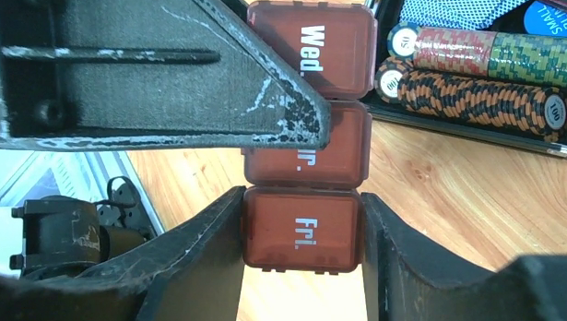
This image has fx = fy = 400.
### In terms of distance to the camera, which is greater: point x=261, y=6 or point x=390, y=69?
point x=390, y=69

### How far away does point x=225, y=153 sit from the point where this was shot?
approx. 19.4 inches

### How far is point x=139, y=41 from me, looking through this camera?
approx. 4.1 inches

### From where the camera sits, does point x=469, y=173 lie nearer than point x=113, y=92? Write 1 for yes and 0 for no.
0

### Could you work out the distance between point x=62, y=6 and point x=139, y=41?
approx. 0.8 inches

